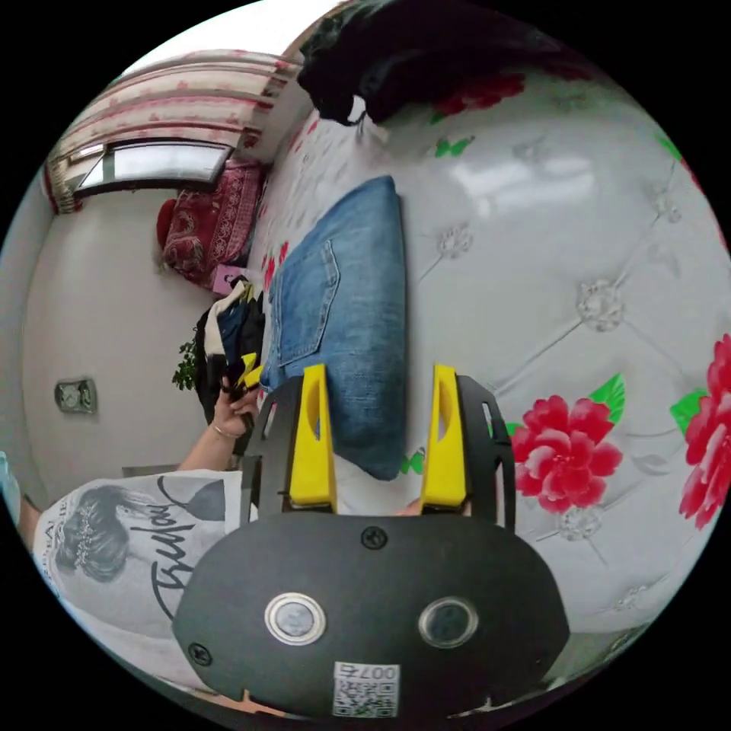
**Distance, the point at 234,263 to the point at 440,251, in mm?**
1531 mm.

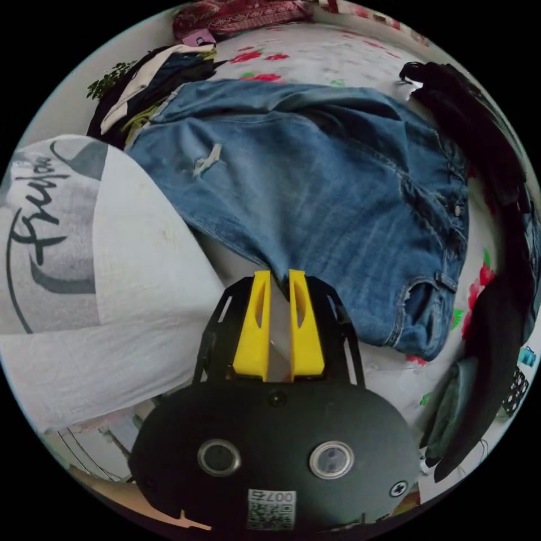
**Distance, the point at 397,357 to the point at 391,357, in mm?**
12 mm.

